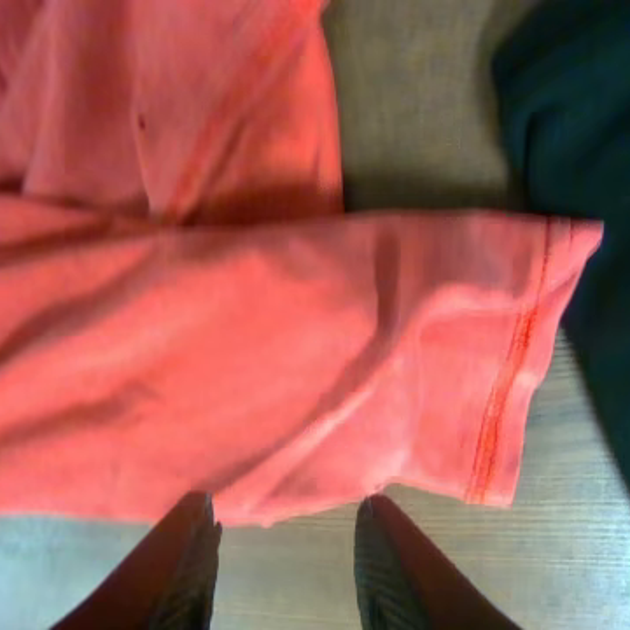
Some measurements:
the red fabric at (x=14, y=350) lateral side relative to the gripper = left
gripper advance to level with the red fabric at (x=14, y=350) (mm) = 126
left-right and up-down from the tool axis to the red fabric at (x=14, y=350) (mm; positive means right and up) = (-108, -36)
